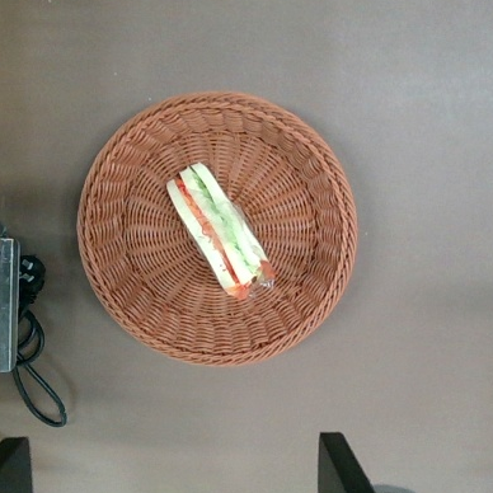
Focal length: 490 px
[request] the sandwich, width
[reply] The sandwich: about 5.2cm.
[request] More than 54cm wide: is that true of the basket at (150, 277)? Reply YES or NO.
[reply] NO
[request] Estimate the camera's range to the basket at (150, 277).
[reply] It's roughly 58.0cm from the lens.
